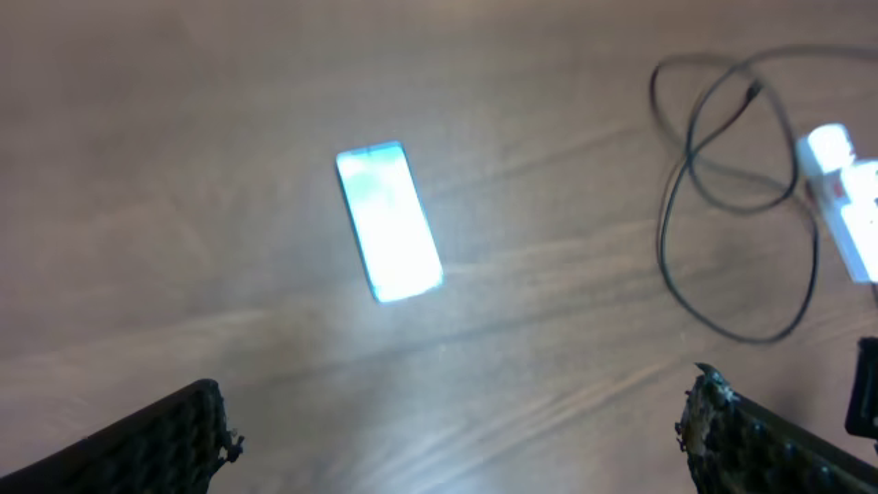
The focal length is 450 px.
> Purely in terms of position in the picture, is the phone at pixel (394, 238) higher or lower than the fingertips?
higher
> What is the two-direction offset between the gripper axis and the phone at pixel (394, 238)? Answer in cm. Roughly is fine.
5 centimeters to the left; 12 centimeters down
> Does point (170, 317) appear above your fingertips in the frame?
yes
